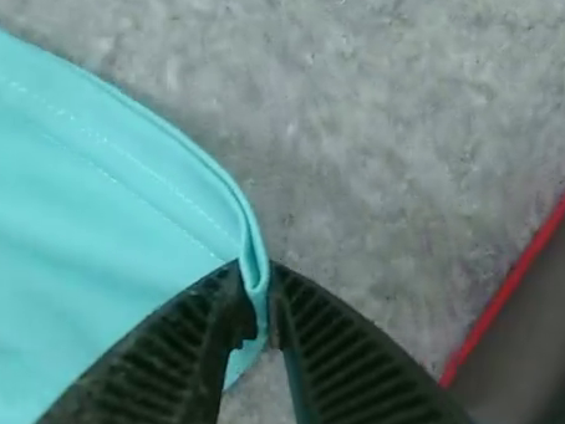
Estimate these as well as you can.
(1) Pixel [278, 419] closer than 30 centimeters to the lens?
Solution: Yes.
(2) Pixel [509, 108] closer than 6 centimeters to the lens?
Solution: No.
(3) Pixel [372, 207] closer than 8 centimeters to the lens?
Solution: No.
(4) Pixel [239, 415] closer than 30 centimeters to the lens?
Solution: Yes.
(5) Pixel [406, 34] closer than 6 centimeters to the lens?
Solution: No.
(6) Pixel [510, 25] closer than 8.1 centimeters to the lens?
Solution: No.
